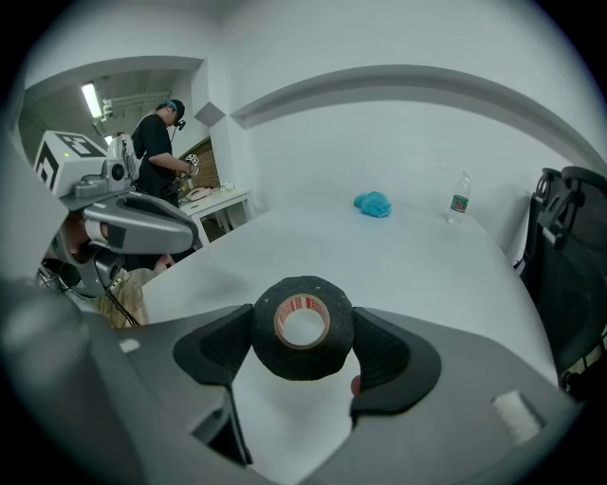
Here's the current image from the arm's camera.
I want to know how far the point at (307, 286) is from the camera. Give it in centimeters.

10.5

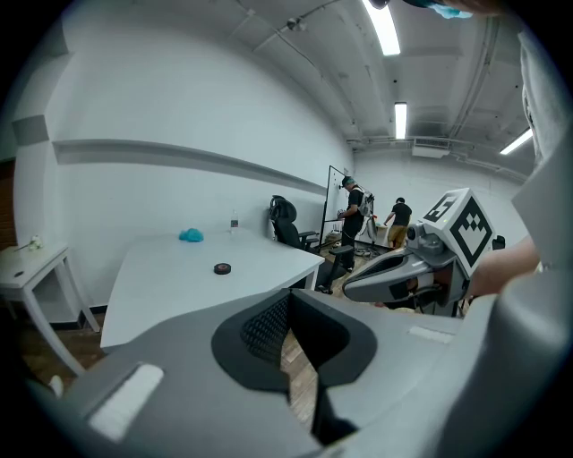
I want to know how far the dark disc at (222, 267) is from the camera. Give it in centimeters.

53.7

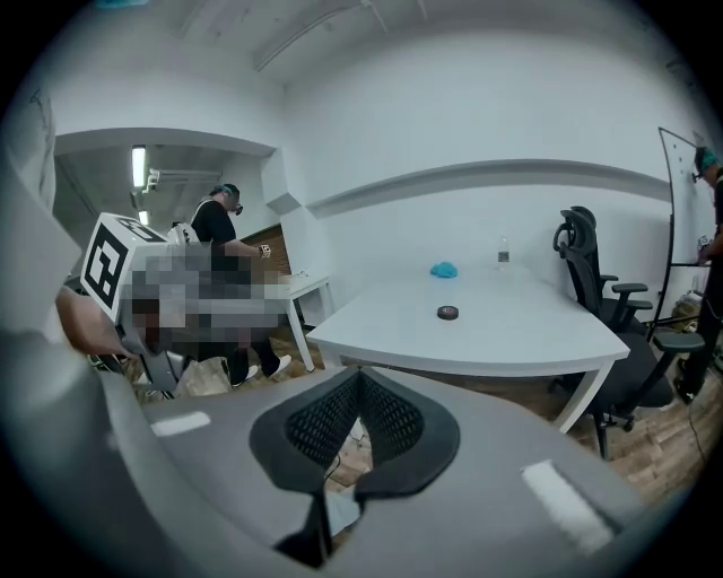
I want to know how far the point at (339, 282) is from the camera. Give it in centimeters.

184.5

